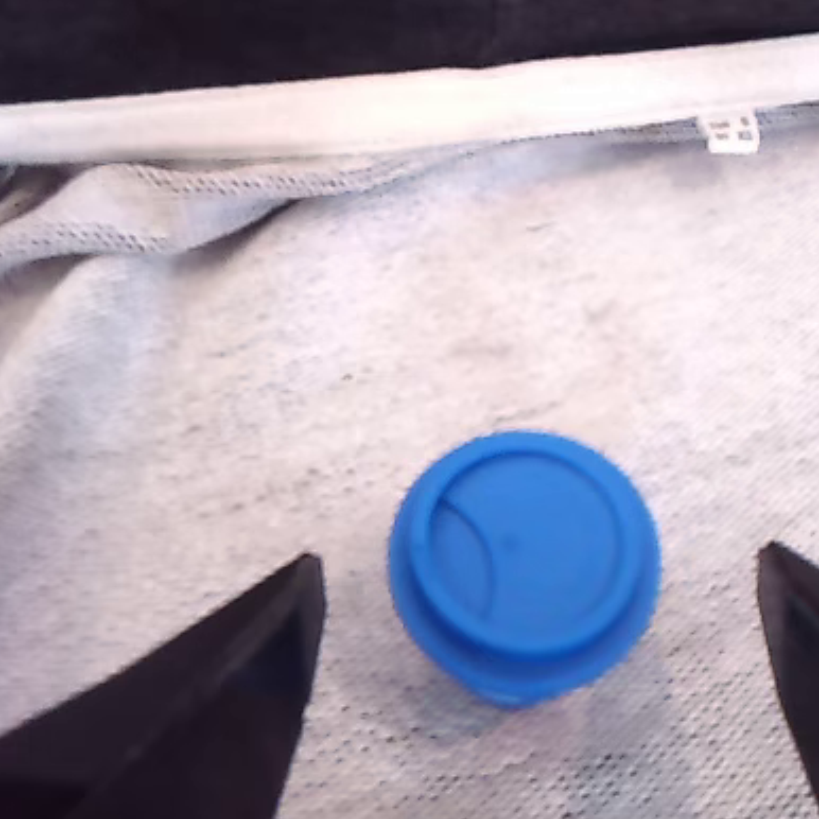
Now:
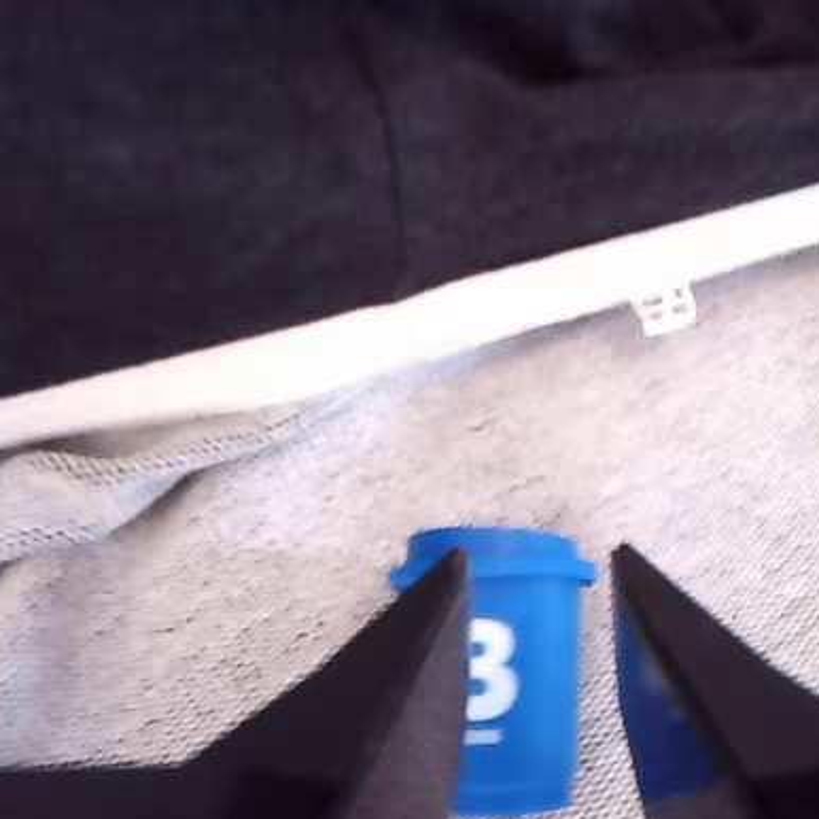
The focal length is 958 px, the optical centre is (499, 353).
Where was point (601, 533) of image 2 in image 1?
[647, 326]
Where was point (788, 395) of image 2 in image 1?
out of view
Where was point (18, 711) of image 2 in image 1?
[69, 387]
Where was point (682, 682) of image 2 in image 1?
on the gripper
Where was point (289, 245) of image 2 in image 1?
out of view
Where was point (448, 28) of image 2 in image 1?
out of view
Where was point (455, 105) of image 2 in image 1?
out of view
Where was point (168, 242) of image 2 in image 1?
out of view
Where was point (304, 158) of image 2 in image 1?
out of view
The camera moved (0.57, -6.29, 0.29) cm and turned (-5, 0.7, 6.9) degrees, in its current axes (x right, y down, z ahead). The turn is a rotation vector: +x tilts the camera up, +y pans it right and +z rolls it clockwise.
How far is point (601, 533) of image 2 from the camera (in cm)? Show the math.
Same point in image 1: (647, 326)
Lens distortion: small
Corrected for the turn = (647, 326) rotated by (5, -0.7, -6.9) degrees = (627, 225)
Parallax in y = 225 − 533 = -308 px
Pixels from centre = 225 − 353 = -128 px
Depth = (focal length × move down − pixels from centre × move ahead) / parallax = (958 × (-6.29) − (-128) × 0.29) / (-308) = (-6025.82 − (-37.12)) / (-308) = -5988.7 / (-308) = 19.4 cm
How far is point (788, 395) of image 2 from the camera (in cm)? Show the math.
Same point in image 1: out of view, so can't triangulate
Depth ≈ 20.8 cm
